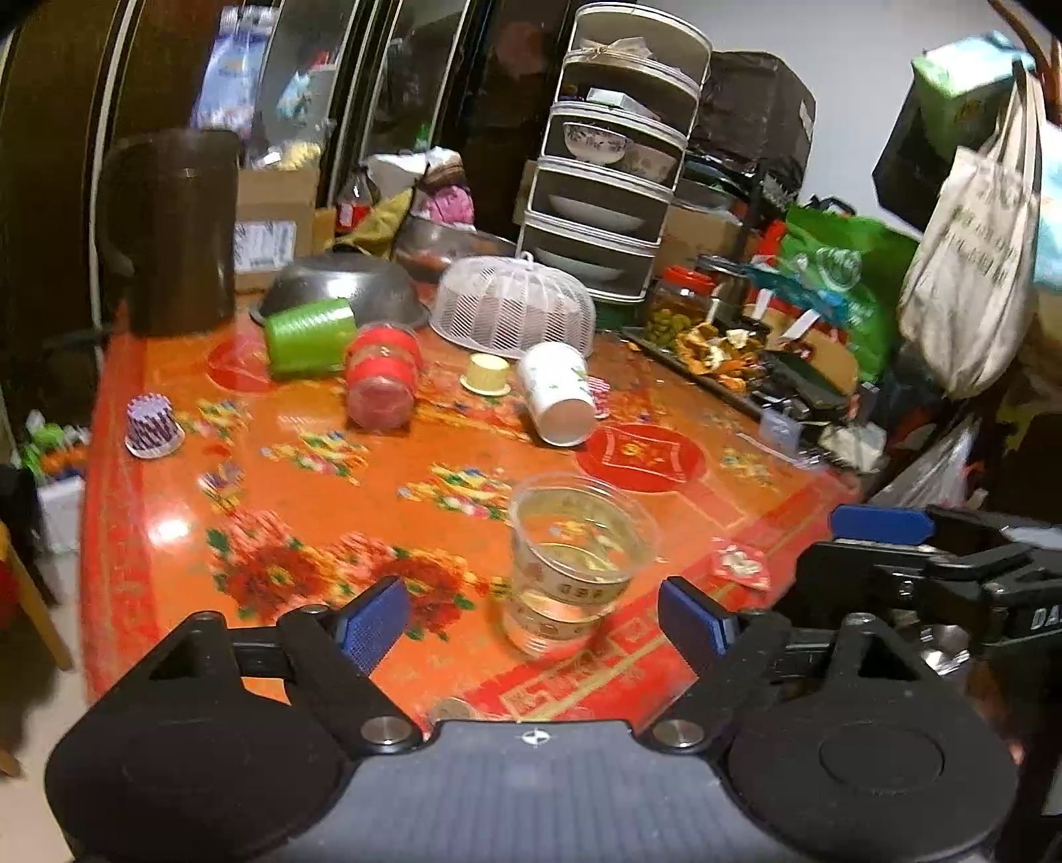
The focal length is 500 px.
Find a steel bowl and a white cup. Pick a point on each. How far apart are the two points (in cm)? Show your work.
Steel bowl: pixel (378, 289), depth ≈ 58.6 cm
White cup: pixel (551, 370), depth ≈ 43.0 cm
Gap in the image plane ≈ 25.9 cm
Depth gap = 58.6 − 43.0 = 15.6 cm
Distance = √(gap in the image plane² + depth gap²) = √(25.9² + 15.6²) = 30.2 cm
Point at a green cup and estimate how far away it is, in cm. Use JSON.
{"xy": [307, 340], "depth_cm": 41.9}
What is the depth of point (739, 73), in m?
0.865
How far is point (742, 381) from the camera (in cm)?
65.9
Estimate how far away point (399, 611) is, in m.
0.133
